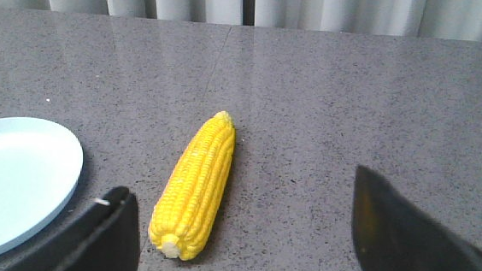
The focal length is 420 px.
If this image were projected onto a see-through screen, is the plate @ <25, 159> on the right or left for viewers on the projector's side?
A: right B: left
B
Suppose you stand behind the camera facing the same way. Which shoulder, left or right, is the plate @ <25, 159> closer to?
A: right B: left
B
